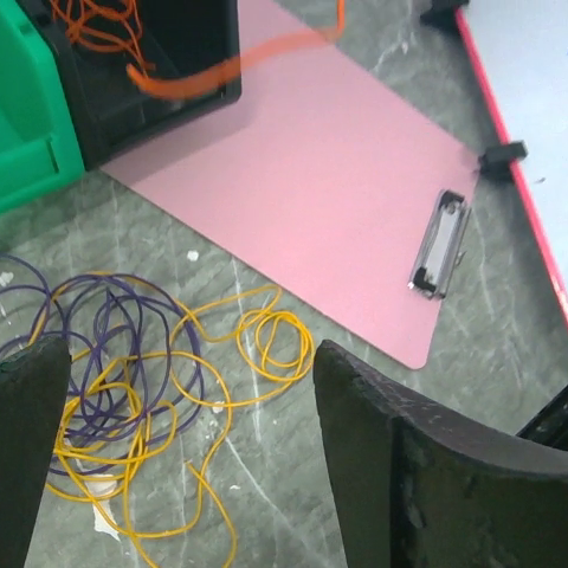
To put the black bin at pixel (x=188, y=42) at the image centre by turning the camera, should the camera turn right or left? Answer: Left.
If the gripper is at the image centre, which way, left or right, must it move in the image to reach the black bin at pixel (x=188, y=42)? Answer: Left.
